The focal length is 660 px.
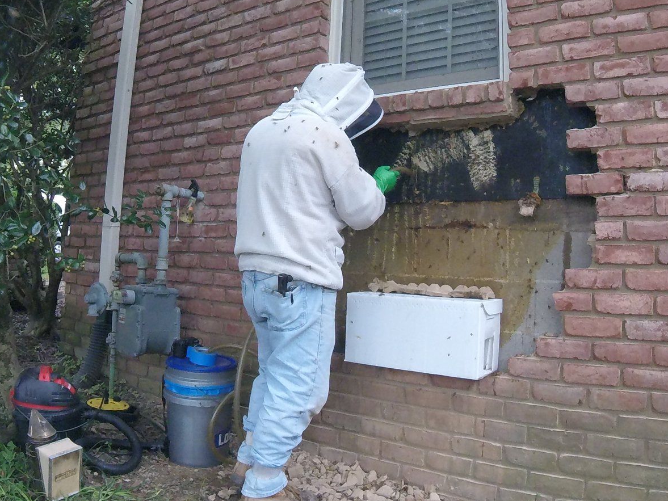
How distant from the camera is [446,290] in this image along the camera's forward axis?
318 centimetres

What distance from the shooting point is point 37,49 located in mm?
3909

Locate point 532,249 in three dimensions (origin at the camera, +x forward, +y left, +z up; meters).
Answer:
(3.02, -0.91, 0.01)

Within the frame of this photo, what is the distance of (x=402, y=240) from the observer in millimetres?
3399

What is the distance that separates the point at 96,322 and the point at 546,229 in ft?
9.03

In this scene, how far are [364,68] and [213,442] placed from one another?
2209mm

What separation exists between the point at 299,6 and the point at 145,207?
167 cm

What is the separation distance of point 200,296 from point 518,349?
1.93 metres

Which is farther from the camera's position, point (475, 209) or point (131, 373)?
point (131, 373)

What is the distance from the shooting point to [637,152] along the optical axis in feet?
8.92

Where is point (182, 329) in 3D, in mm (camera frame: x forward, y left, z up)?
(4096, 933, -479)

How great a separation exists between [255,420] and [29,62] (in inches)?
108

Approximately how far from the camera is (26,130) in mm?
3497

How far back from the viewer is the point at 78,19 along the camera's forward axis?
474cm

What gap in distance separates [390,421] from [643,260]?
4.58 feet

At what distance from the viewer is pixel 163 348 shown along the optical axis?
3.79 meters

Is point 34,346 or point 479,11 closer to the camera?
point 479,11

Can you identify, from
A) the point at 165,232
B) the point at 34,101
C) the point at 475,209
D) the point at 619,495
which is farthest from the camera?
the point at 34,101

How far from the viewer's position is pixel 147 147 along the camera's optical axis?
4437mm

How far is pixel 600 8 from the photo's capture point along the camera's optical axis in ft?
9.27

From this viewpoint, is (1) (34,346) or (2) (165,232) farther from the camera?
(1) (34,346)

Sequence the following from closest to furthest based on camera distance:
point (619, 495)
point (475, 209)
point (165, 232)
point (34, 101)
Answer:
1. point (619, 495)
2. point (475, 209)
3. point (165, 232)
4. point (34, 101)

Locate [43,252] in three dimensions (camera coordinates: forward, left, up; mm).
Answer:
(4726, 2080, -9)
